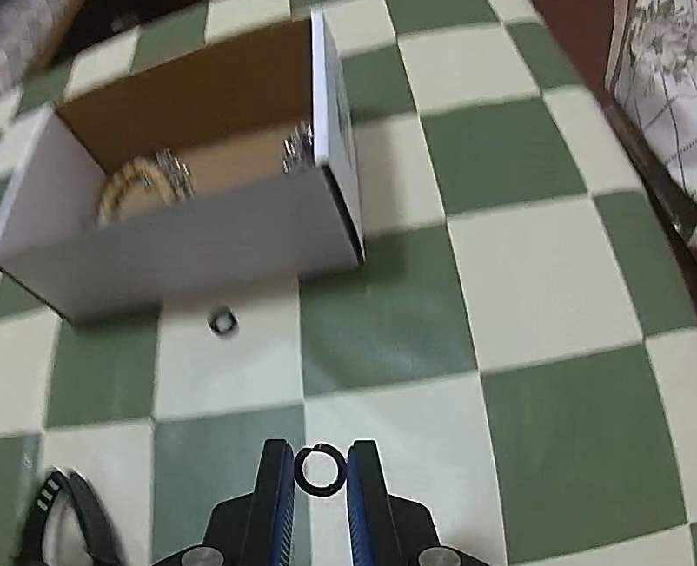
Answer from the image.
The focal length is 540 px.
**Looking at this photo, what's the depth of the checkered table at 566,407? Tell me briefly.**
0.20 metres.

**What's the depth of point 209,436 in this frame? Answer in a sentence.**
I'd say 0.23 metres.

**Distance, point 356,347 to the checkered table at 566,407? Tell me briefly.**
About 0.09 metres.

**Please report the distance between the lens and point 46,417. Tell me briefly.**
Looks like 0.25 metres.

**Distance of point 512,174 from the lens? Tell me briefly.**
Maybe 0.26 metres.

**For this image, determine the depth of point 123,354. Tell me briefly.**
About 0.26 metres.

**Quick one: depth of point 638,273? Tell me briefly.**
0.22 metres from the camera.

